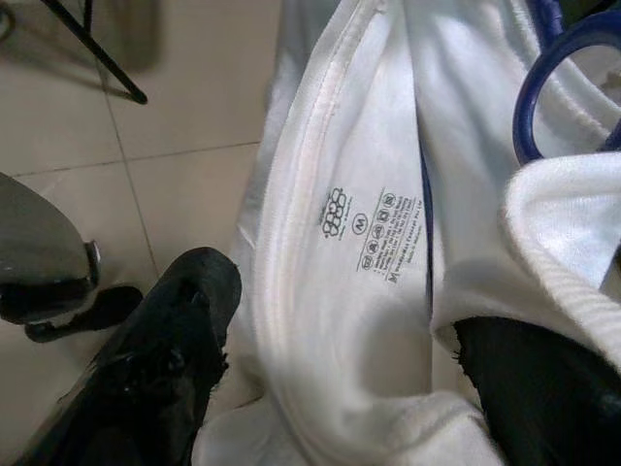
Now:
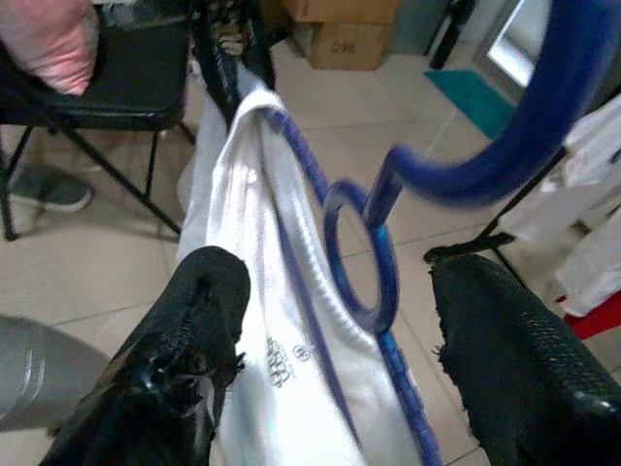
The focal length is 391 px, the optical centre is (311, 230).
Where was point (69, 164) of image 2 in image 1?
out of view
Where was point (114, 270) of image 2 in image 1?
[51, 123]
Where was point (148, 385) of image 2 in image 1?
on the gripper
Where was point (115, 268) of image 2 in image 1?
[52, 121]
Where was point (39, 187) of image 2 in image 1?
out of view
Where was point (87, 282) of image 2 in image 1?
[17, 135]
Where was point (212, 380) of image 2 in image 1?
on the gripper
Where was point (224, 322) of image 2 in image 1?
on the gripper
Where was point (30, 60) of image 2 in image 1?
out of view
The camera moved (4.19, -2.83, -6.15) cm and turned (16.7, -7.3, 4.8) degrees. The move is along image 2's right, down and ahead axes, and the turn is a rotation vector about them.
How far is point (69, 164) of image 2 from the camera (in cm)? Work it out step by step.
In image 1: out of view, so can't triangulate
Depth: about 106.2 cm
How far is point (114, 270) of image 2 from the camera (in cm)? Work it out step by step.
In image 1: (51, 123)
Lens distortion: small
With the camera's turn undone = (51, 123) rotated by (-16.7, 7.3, -4.8) degrees = (121, 261)
Shift in y = 261 - 270 = -9 px, too small to triangulate
Depth: about 91.2 cm
